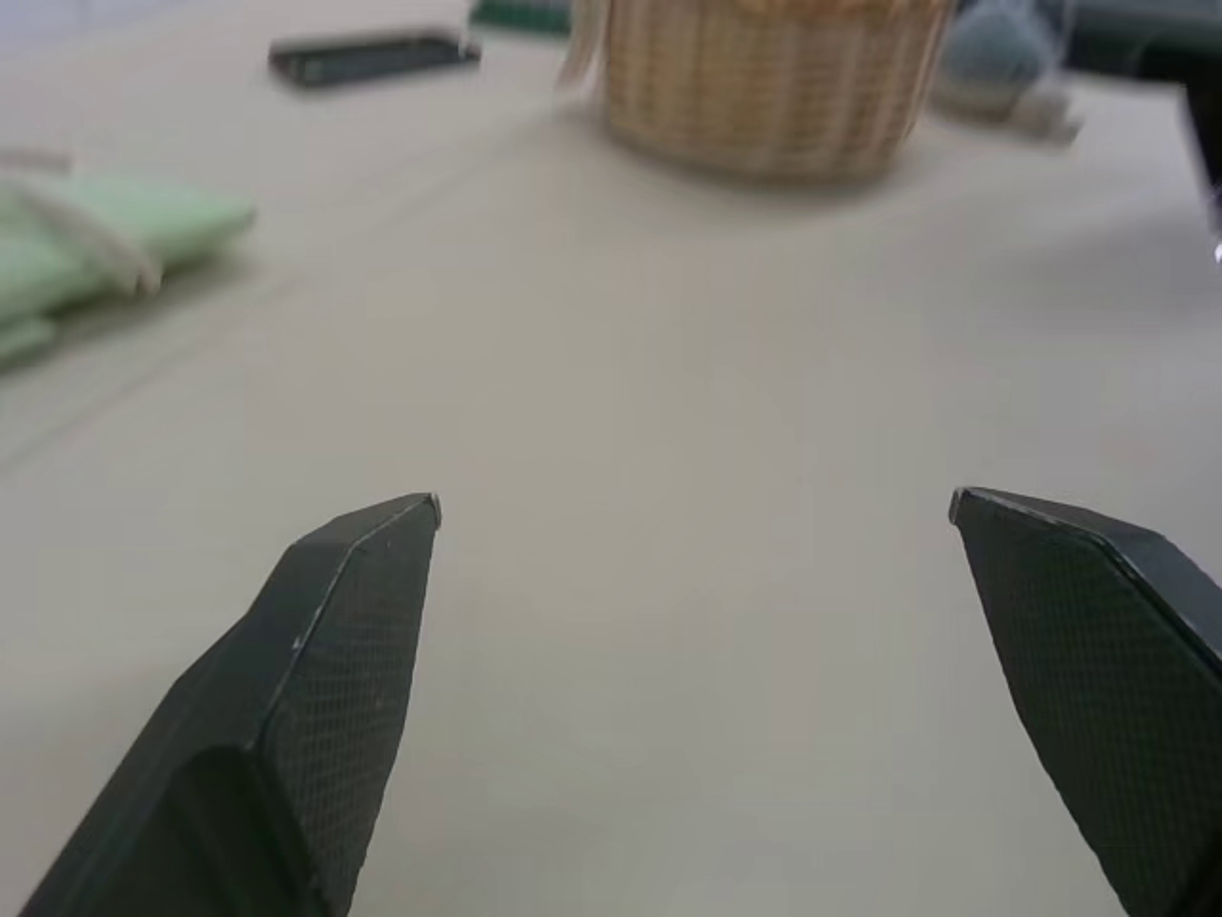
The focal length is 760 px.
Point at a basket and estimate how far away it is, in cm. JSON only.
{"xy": [774, 86], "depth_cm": 39.7}
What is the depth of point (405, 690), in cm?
8.5
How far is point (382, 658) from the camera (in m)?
0.077
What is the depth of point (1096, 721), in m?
0.072
